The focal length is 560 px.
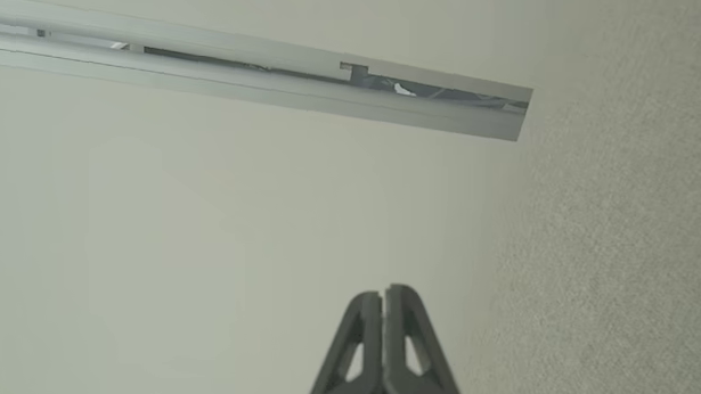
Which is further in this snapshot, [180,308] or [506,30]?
[180,308]

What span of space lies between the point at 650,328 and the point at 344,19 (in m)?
0.51

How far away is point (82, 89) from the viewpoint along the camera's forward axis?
0.66m

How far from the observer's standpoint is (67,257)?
2.482 ft

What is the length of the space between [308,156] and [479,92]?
0.22 metres

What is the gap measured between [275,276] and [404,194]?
0.693 ft

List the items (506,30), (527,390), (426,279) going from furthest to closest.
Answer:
(426,279) > (506,30) > (527,390)

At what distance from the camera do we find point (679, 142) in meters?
0.21

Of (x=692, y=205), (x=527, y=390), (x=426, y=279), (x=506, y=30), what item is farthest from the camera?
(x=426, y=279)

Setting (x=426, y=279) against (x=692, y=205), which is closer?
(x=692, y=205)

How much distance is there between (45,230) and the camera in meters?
0.74

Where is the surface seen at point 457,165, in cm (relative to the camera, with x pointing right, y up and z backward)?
(13.5, 3.9, -70.1)

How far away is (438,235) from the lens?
742 mm

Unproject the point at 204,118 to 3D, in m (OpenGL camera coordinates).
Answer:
(-0.171, 0.092, -0.671)

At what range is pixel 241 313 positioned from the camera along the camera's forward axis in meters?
0.79

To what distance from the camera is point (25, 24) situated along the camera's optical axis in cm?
63.5

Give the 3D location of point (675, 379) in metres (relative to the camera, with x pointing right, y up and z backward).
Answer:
(0.116, -0.065, -0.191)

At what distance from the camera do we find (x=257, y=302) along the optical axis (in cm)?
78.4

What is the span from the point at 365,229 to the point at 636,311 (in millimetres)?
524

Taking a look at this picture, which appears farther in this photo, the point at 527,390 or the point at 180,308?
the point at 180,308

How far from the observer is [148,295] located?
780 mm

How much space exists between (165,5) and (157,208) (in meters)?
0.25
